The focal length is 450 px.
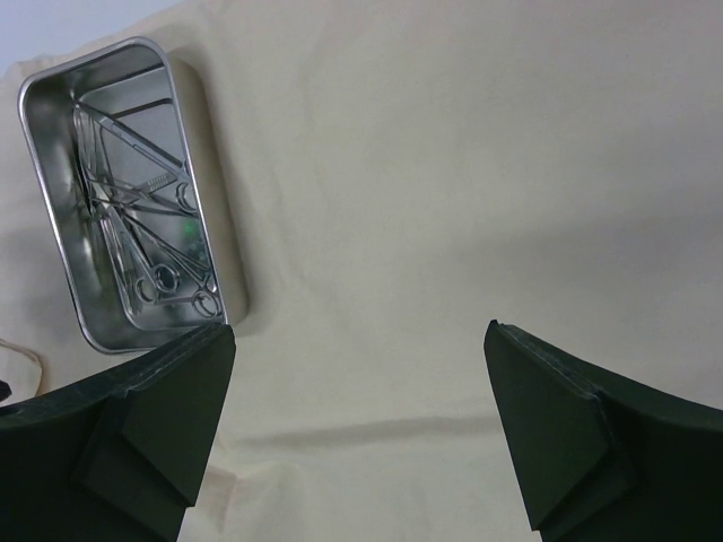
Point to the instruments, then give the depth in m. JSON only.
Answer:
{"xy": [141, 215], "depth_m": 0.399}

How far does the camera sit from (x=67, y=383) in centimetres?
48.2

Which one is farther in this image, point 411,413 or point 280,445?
point 280,445

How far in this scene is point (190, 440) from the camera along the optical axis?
0.110 m

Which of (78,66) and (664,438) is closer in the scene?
(664,438)

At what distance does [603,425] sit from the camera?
7.6 centimetres

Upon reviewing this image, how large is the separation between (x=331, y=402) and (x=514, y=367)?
279 mm

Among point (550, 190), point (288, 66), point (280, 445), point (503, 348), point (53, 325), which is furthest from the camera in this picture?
point (53, 325)

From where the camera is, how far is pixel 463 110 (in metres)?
0.295

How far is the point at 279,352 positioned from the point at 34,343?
1.013 ft

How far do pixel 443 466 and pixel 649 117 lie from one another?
0.938 feet

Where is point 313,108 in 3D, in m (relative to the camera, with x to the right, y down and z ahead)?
(-0.034, -0.118, 0.327)

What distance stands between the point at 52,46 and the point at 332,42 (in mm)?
268

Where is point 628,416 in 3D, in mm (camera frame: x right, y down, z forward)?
(43, 23, 70)

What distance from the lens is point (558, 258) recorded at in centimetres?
29.5

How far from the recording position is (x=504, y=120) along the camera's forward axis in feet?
0.945

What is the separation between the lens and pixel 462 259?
316 millimetres

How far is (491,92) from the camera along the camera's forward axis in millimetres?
287
